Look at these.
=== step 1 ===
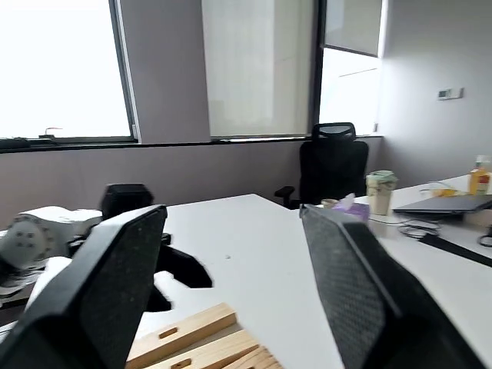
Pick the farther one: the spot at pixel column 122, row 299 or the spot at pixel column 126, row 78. the spot at pixel column 126, row 78
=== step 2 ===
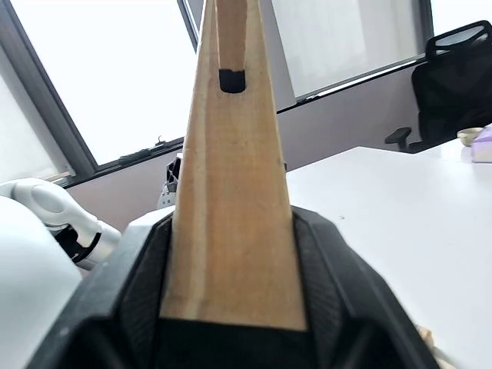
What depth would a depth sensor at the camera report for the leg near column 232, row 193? ~8.8 cm
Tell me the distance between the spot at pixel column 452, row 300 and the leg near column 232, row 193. ~36.8 cm
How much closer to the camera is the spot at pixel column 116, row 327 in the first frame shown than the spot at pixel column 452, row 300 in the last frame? 22.9 cm
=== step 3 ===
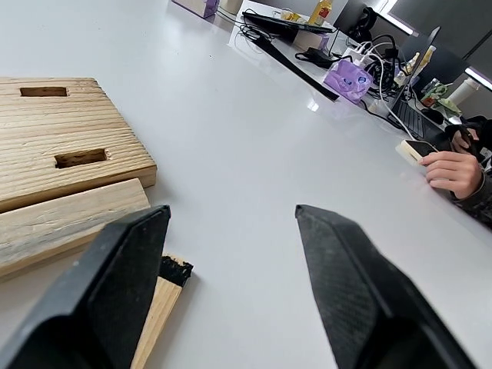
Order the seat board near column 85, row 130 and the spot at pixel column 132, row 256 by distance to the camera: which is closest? the spot at pixel column 132, row 256
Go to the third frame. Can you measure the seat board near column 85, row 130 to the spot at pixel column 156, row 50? ~26.4 cm
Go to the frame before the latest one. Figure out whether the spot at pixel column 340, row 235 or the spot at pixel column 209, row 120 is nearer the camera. the spot at pixel column 340, row 235
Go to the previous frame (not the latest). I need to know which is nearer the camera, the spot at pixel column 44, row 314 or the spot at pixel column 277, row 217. the spot at pixel column 277, row 217
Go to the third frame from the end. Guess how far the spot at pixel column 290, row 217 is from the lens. ~79.3 cm
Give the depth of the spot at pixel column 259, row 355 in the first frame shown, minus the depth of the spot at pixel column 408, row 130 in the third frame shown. -37.9 cm
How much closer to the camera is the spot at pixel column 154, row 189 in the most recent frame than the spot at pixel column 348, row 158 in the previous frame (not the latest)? 65.9 cm
